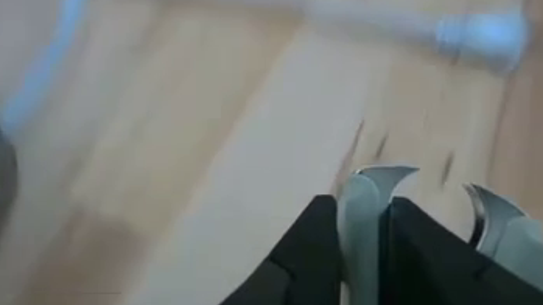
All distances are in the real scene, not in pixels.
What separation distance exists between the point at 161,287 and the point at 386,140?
97mm

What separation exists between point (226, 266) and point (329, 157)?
0.055 meters

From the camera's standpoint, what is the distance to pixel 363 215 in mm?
97

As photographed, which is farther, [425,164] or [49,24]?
[49,24]

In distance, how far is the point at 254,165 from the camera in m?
0.185

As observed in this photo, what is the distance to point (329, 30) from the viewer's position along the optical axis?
22.5cm

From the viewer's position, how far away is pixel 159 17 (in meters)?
0.222

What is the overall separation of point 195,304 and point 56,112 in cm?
8.9

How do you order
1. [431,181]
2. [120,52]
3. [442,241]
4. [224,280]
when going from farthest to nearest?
[120,52] > [431,181] > [224,280] > [442,241]

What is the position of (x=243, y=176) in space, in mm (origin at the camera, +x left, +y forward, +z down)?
(10, 183, 8)

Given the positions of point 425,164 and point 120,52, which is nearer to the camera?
point 425,164

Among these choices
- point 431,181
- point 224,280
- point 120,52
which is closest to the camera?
point 224,280

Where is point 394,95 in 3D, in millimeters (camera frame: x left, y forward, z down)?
(-52, 207, -24)

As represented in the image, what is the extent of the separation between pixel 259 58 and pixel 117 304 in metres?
0.109

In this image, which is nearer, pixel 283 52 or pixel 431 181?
pixel 431 181

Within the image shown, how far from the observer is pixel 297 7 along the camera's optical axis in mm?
231

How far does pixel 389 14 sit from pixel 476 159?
83mm

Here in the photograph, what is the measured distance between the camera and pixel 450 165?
0.190 metres

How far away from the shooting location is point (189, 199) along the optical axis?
6.96 inches

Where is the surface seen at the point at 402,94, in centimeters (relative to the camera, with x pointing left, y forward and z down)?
(-5.5, 20.8, -2.5)

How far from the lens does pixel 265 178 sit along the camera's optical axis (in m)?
0.183

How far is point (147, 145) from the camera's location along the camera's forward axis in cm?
18.7

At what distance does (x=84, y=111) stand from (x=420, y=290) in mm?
154
